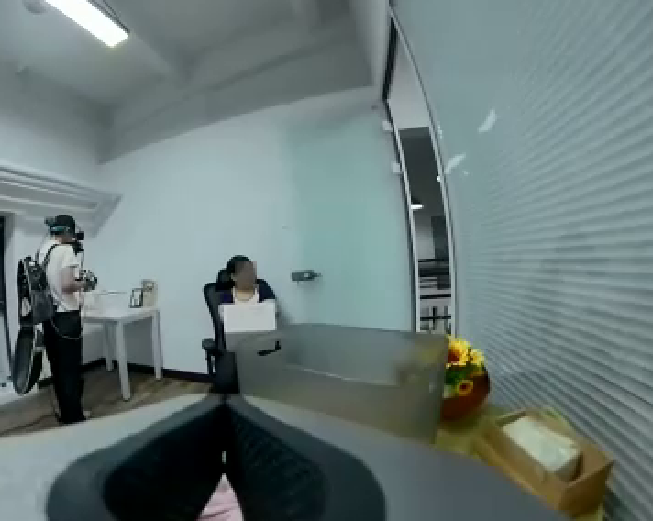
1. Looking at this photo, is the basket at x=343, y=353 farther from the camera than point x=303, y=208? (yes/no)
no
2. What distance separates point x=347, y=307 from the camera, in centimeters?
231.6 centimeters or so.
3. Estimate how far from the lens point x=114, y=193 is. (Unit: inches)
Looks like 94.1 inches.
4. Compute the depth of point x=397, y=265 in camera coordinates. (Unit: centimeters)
Its depth is about 228.0 centimeters.
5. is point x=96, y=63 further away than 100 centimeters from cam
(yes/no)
yes
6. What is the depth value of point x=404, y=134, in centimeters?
Close to 245.6 centimeters.
